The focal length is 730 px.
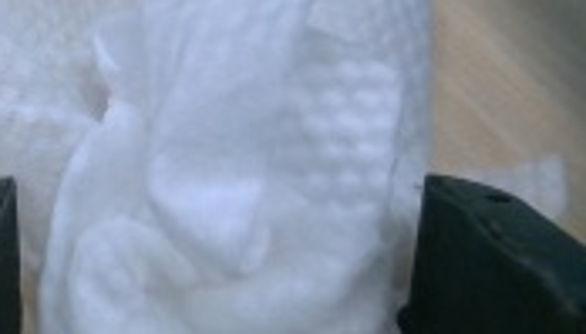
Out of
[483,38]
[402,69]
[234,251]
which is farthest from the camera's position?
[483,38]

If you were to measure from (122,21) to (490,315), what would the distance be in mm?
58

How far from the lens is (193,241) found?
0.272 ft

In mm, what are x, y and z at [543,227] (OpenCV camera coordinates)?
(25, 6, 81)

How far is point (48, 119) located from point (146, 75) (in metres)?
0.014

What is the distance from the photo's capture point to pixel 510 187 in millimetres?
116

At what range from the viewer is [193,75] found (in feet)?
0.298

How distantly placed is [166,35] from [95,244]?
0.029m

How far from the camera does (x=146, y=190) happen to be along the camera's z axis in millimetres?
86

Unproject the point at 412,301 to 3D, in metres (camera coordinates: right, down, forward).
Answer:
(0.014, 0.016, 0.090)

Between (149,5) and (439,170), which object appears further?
(439,170)

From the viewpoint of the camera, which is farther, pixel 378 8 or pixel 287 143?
pixel 378 8

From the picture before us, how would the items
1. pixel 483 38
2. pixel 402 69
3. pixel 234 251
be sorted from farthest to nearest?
1. pixel 483 38
2. pixel 402 69
3. pixel 234 251

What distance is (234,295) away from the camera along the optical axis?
0.271 ft

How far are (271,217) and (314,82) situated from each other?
0.018 metres

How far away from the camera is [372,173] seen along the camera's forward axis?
9.0 cm

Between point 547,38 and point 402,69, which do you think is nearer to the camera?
point 402,69

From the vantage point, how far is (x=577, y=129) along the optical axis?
13.3cm

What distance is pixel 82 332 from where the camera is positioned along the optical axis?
80 mm

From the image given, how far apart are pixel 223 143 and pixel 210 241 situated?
12 mm

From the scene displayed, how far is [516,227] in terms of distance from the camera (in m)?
0.080

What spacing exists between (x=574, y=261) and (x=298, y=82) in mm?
37

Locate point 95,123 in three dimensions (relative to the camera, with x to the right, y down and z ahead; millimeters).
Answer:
(-26, -6, 94)
